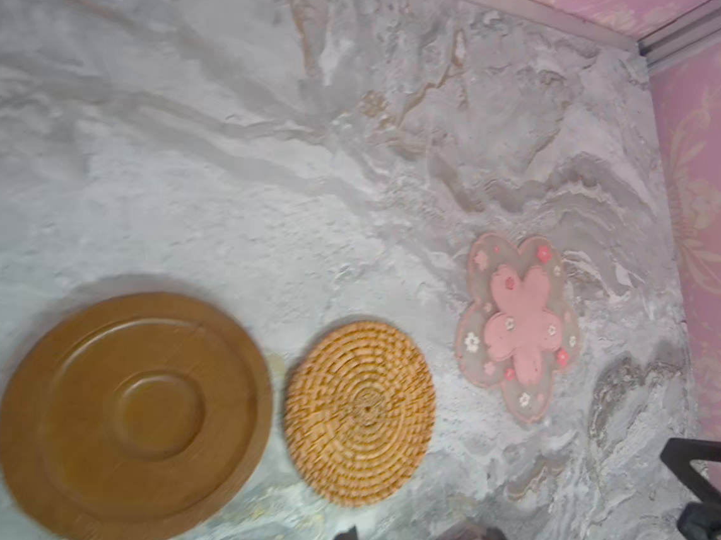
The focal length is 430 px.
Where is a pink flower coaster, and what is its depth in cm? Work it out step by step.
Pixel: (516, 338)
Opposite edges: (508, 407), (534, 237)
Size in pixels = sqrt((534 - 508)**2 + (407 - 237)**2) = 172 px
Real size ~ 14.3 cm
Depth = focal length * real size / size in pixels = 430 * 14.3 / 172 = 35.8 cm
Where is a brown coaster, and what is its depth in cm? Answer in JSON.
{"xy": [133, 421], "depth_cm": 19.9}
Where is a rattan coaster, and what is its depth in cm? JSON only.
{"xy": [360, 396], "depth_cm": 27.0}
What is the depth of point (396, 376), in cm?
28.6
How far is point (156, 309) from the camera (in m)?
0.203
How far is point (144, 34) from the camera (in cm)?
21.7
